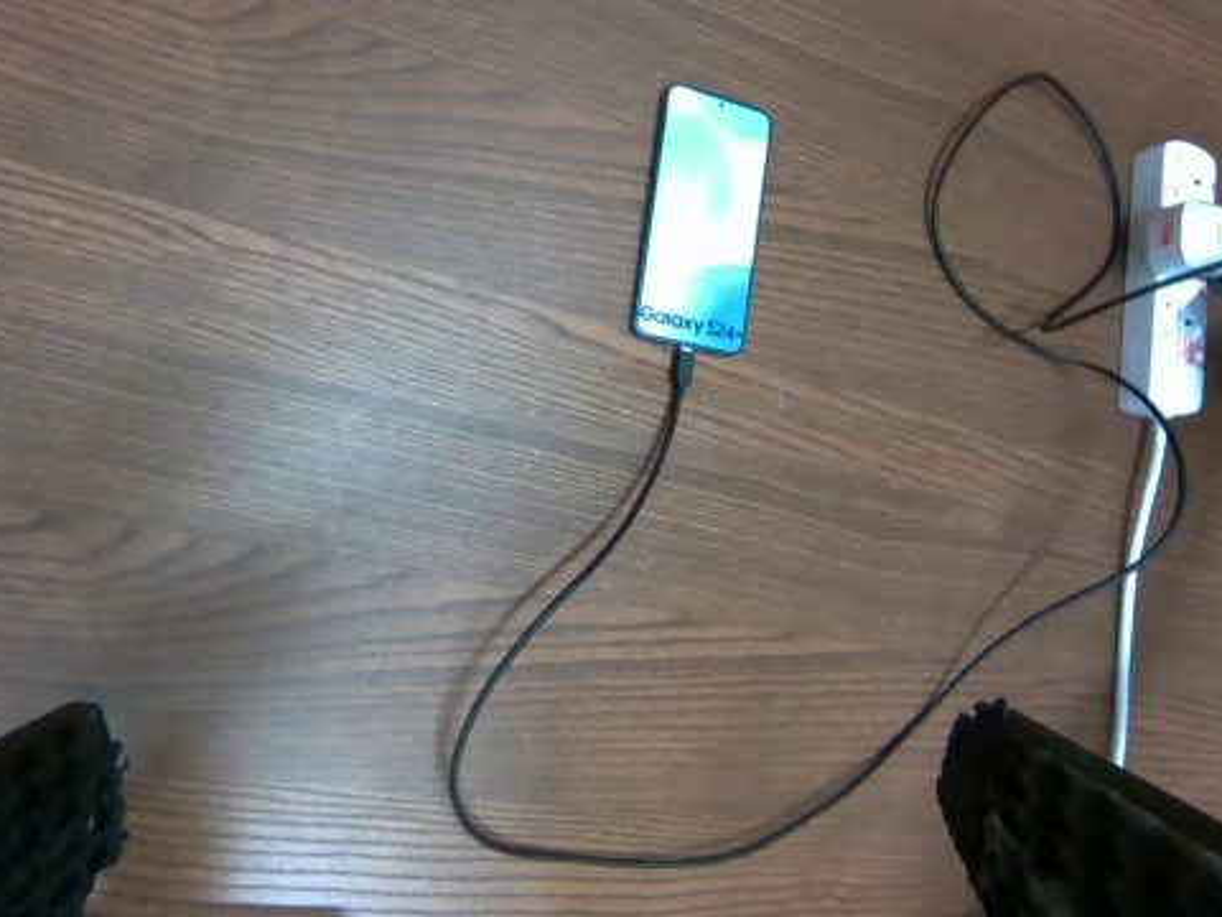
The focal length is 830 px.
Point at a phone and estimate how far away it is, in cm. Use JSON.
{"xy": [693, 304], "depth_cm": 49.9}
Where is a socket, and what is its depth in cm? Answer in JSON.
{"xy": [1172, 169], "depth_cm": 61.1}
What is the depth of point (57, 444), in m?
0.40
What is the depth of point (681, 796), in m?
0.51
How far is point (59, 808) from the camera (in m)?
0.09
